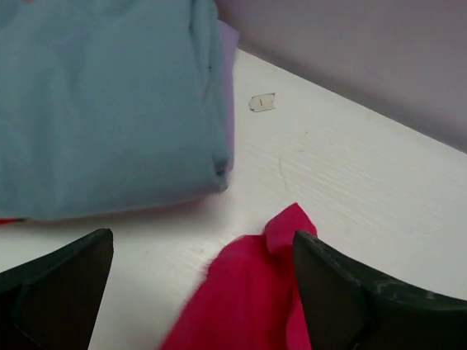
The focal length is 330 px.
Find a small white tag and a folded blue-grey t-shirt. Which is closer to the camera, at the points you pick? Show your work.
Small white tag: pixel (261, 101), depth ≈ 34.9 cm
Folded blue-grey t-shirt: pixel (79, 108), depth ≈ 22.4 cm
Compare the depths: 22.4 < 34.9
Closer to the camera: folded blue-grey t-shirt
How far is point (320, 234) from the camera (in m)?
0.302
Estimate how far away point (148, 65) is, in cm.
22.9
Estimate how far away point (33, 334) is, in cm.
8.7
